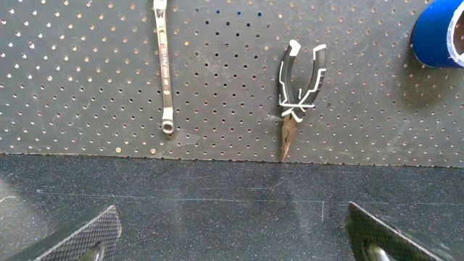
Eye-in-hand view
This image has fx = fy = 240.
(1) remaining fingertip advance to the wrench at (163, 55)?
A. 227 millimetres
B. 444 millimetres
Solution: A. 227 millimetres
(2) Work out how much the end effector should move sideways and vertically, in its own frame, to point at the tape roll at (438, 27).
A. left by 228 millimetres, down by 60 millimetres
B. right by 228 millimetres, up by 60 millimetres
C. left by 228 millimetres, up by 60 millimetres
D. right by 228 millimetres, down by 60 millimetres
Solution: B. right by 228 millimetres, up by 60 millimetres
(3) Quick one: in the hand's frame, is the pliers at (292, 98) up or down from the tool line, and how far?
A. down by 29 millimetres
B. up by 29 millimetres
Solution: A. down by 29 millimetres
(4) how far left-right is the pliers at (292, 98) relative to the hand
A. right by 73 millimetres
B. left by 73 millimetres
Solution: A. right by 73 millimetres
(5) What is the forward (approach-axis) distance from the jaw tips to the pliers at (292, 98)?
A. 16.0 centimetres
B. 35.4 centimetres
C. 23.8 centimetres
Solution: C. 23.8 centimetres
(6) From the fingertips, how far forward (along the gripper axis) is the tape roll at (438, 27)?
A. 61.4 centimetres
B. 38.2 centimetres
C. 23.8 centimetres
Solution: C. 23.8 centimetres
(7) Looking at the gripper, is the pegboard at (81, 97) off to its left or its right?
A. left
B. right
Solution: A. left
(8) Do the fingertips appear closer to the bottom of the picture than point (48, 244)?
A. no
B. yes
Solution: A. no
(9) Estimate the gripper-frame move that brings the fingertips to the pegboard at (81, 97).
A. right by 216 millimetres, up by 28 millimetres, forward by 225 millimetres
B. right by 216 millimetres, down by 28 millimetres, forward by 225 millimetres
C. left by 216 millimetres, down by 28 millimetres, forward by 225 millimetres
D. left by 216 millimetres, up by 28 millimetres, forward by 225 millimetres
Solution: C. left by 216 millimetres, down by 28 millimetres, forward by 225 millimetres
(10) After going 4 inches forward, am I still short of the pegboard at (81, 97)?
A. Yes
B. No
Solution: A. Yes
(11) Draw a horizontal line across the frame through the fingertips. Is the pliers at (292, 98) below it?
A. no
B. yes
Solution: A. no
